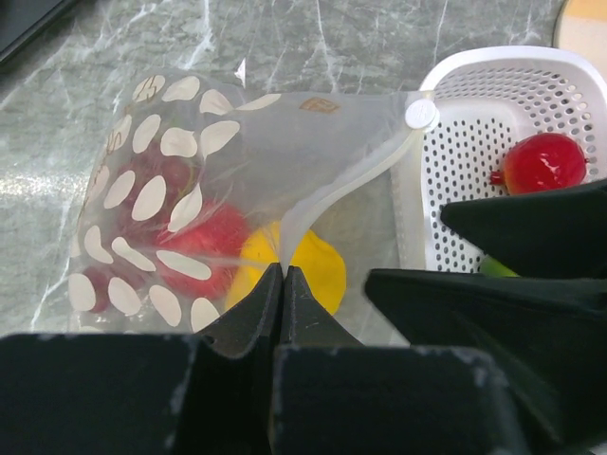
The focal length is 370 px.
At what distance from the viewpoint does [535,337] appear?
0.363ft

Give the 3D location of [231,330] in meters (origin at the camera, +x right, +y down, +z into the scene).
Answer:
(-0.016, 0.022, 0.082)

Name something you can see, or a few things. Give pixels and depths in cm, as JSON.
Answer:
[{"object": "small red fruit", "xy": [542, 164], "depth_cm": 37.1}]

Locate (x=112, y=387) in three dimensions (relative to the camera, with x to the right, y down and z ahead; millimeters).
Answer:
(-16, 13, 31)

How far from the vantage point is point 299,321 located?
8.8 cm

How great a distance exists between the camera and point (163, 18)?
1.056 feet

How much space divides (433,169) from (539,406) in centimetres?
32.4

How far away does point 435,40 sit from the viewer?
1.330 feet

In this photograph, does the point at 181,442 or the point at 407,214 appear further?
the point at 407,214

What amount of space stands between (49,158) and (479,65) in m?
0.38

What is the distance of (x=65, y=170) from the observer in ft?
0.99

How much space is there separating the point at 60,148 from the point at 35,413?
33.4 cm

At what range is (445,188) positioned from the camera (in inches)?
16.06

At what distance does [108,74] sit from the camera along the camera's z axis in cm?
31.0

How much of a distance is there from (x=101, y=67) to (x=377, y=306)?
306 millimetres

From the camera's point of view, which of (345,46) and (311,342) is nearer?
(311,342)

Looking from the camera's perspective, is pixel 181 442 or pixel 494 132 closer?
pixel 181 442

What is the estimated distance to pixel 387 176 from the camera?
0.39 metres
